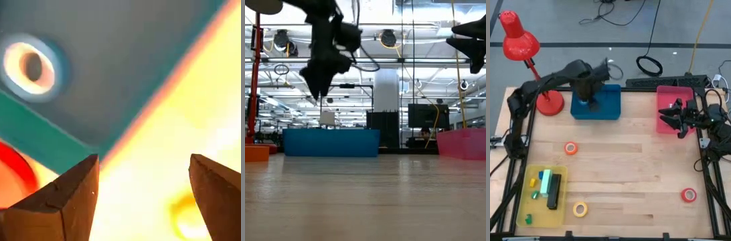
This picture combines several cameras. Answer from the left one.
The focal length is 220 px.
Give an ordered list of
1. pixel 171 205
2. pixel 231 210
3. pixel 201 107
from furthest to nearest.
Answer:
pixel 171 205 > pixel 201 107 > pixel 231 210

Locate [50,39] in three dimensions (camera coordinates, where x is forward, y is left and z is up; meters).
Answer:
(0.225, 0.073, 0.084)

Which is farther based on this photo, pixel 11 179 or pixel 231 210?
pixel 11 179

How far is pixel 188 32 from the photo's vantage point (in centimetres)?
21.9

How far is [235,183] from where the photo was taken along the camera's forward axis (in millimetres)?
71

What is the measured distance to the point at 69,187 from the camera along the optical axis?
0.07 m

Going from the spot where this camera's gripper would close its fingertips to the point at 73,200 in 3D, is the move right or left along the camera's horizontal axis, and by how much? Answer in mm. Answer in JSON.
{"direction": "left", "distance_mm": 26}

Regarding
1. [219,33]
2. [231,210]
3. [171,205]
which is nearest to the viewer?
[231,210]

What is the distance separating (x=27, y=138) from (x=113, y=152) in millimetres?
103

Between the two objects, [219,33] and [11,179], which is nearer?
[219,33]

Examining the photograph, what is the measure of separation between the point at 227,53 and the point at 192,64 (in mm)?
37

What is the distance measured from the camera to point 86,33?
0.22 meters

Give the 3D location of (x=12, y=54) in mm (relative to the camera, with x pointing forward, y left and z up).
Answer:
(205, 102, 62)

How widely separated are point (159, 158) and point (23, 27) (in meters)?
0.21

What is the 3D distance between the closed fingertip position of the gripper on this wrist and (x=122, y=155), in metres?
0.16

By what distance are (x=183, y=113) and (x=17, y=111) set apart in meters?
0.19

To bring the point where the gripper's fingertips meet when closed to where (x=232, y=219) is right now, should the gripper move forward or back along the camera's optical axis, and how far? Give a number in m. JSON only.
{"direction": "back", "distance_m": 0.039}

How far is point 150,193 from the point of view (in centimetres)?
29.0

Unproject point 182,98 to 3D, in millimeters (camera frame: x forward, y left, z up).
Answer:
(244, -70, 24)

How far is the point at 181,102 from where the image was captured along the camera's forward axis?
0.24m

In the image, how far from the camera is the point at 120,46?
22.5 cm

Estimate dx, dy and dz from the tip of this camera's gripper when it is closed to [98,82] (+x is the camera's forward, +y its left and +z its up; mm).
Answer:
(131, 36, 62)

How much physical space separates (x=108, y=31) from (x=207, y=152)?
18.2 centimetres

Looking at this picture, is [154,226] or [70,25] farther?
[154,226]

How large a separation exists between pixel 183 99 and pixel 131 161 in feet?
0.33

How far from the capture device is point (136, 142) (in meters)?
0.26

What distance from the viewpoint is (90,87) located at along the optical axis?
242 mm
